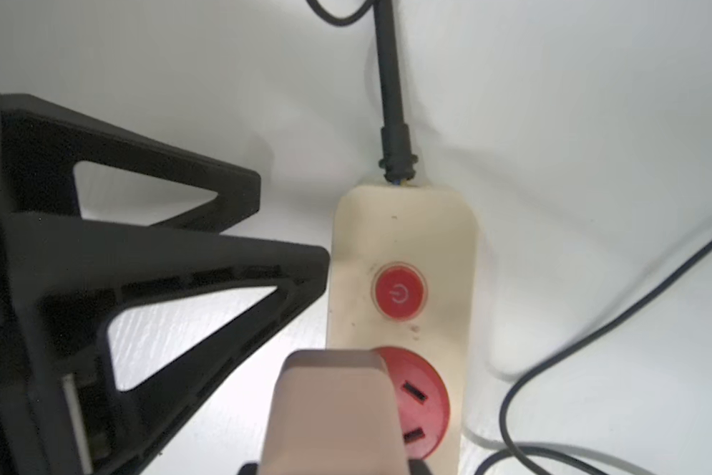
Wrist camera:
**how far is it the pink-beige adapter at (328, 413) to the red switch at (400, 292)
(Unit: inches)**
3.0 inches

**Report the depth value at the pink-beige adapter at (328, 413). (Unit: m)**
0.084 meters

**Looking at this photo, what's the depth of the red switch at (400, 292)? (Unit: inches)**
6.2 inches

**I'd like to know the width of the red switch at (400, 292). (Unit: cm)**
1.8 centimeters

